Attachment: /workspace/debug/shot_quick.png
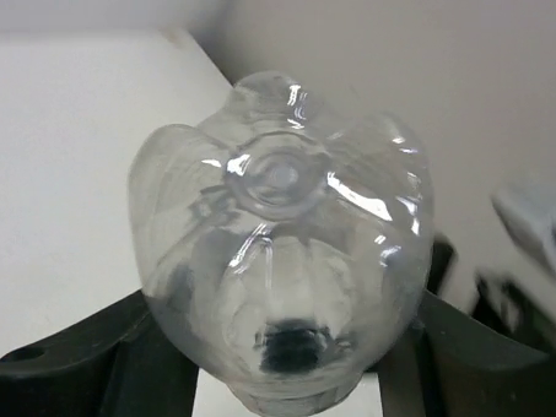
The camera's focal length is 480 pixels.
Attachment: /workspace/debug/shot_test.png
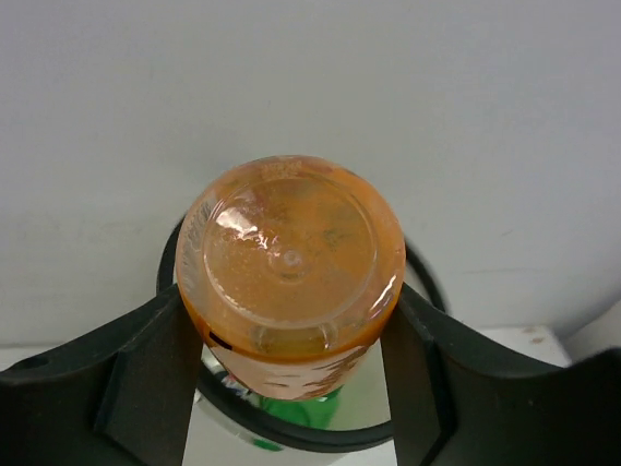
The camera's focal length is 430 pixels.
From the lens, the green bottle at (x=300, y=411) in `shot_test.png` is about 21.3 centimeters away.
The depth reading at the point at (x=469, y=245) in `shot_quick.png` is 71.6 centimeters.
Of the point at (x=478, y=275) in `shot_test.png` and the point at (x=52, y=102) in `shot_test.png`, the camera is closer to the point at (x=52, y=102) in `shot_test.png`.
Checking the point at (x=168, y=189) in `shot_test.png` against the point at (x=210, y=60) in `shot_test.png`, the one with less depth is the point at (x=210, y=60) in `shot_test.png`.
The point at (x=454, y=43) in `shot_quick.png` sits 62.4 centimeters from the camera.
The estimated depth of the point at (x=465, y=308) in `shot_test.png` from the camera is 57.9 centimeters.
